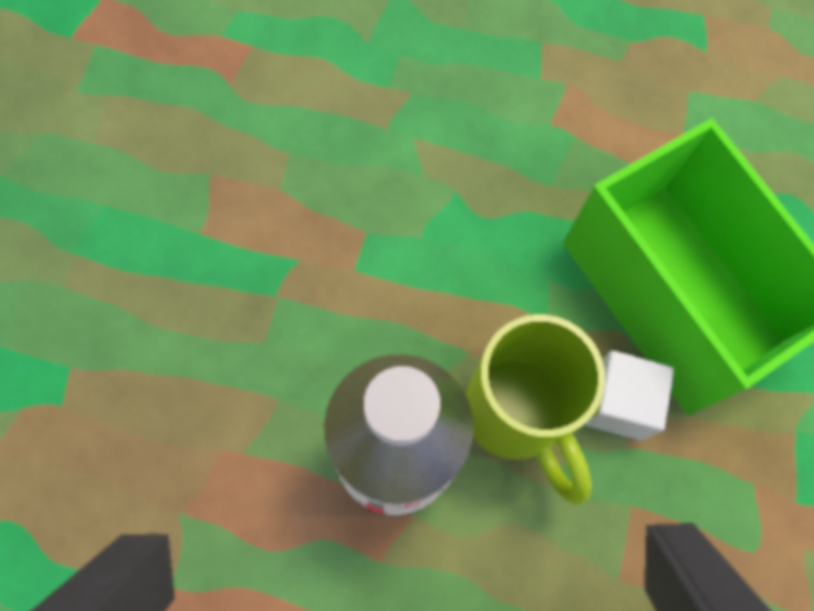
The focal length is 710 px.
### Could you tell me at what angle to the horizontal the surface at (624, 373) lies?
0 degrees.

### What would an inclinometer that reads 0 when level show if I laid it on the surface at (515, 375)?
0 degrees.

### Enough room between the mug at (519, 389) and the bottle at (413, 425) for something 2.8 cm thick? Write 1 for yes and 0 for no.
0

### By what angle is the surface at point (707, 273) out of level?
0 degrees.

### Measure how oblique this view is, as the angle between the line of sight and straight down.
20 degrees.

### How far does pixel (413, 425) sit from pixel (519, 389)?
18.2 cm.

